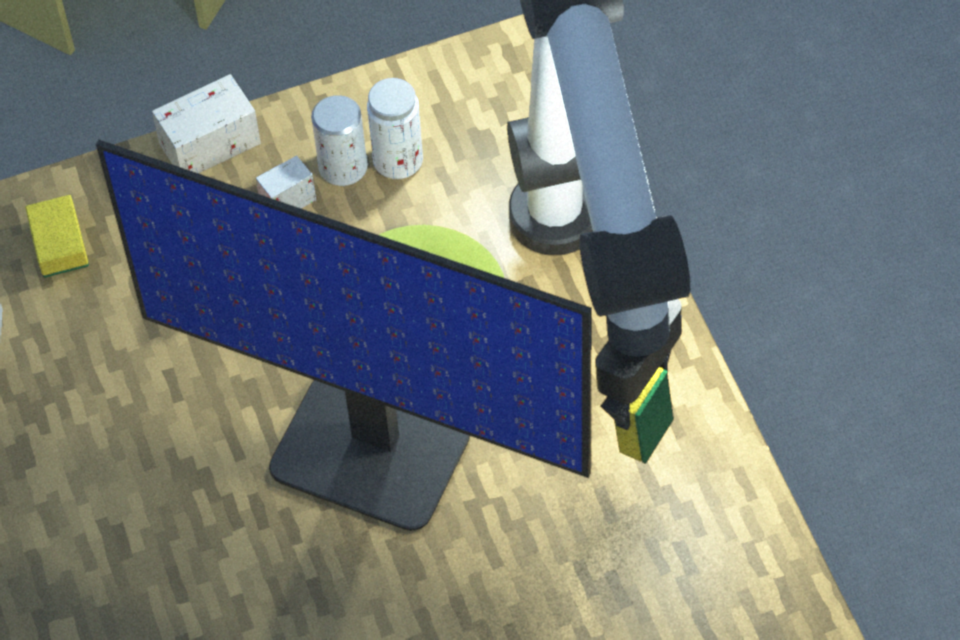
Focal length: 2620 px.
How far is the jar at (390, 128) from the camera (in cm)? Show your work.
Real size ≈ 6.6 cm
Opposite edges: (370, 130), (419, 126)
Size in the image = √((419 - 370)² + (130 - 126)²) = 49 px
Depth = focal length · real size / size in the image = 2620 · 6.6 / 49 = 352.9 cm
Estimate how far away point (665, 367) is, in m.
3.09
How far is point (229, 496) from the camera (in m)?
3.28
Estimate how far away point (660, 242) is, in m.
2.85
